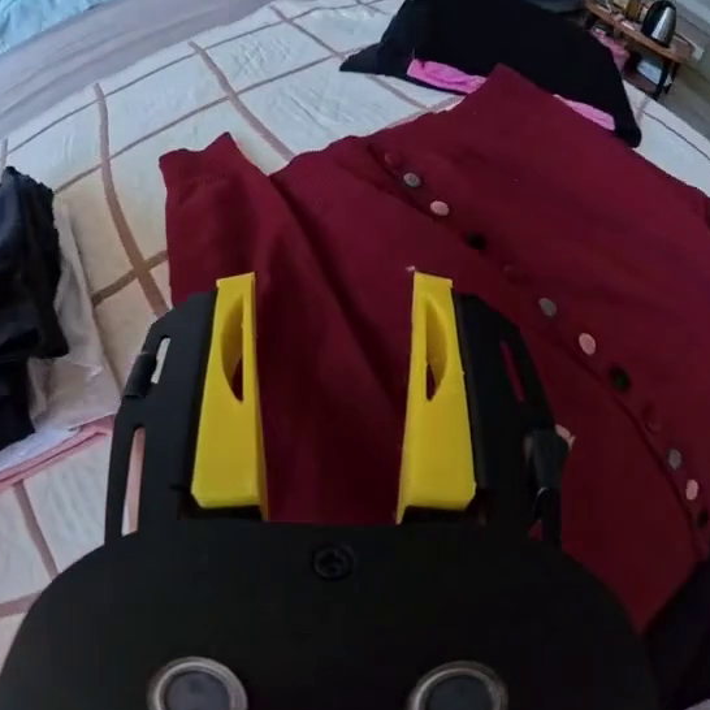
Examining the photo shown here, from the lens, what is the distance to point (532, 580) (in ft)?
0.170

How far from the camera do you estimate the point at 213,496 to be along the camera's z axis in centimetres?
6.5

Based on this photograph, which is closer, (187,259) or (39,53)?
(187,259)

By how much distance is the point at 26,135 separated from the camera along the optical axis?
0.321m

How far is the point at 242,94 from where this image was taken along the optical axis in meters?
0.347

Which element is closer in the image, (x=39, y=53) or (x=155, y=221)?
(x=155, y=221)

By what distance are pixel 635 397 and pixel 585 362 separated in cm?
5.0

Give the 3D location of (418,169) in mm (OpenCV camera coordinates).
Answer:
(58, -158, 288)

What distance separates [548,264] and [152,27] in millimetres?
800

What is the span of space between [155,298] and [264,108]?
0.834 feet

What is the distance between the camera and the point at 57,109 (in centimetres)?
34.3

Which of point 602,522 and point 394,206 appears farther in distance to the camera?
point 394,206

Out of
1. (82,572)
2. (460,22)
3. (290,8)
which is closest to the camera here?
(82,572)

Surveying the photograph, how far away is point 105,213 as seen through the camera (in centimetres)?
27.3

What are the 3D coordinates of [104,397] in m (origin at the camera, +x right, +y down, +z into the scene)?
(-0.156, 0.033, 0.198)

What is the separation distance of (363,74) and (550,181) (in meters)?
0.268

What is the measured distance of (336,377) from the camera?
221mm

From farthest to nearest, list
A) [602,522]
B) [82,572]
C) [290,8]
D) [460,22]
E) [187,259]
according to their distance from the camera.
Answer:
1. [290,8]
2. [460,22]
3. [187,259]
4. [602,522]
5. [82,572]

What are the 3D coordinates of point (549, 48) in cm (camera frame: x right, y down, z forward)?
(27.9, -38.7, 33.7)

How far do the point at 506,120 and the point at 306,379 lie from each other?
13.14 inches

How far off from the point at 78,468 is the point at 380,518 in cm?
19.6

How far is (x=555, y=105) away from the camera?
12.31 inches

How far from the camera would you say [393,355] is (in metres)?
0.227
